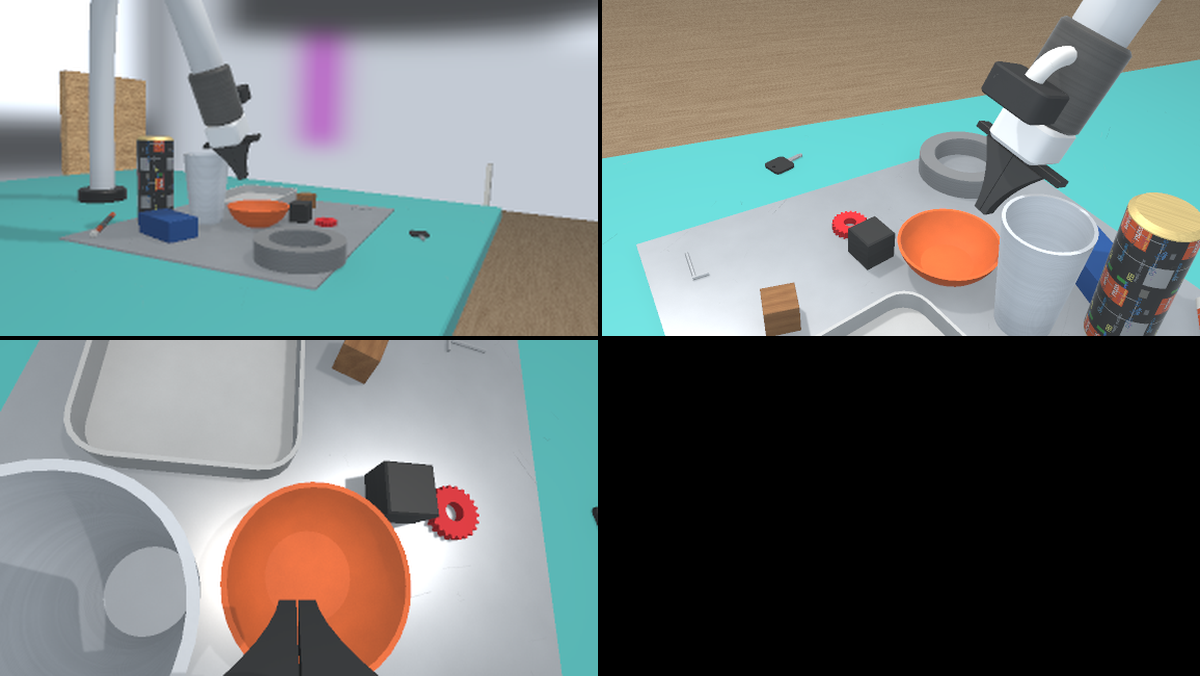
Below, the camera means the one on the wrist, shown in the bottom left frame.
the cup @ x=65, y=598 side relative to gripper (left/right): left
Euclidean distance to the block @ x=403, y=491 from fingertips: 10.1 cm
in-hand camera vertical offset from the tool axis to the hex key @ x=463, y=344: up 14.8 cm
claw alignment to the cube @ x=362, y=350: right 4.6 cm, then up 12.5 cm
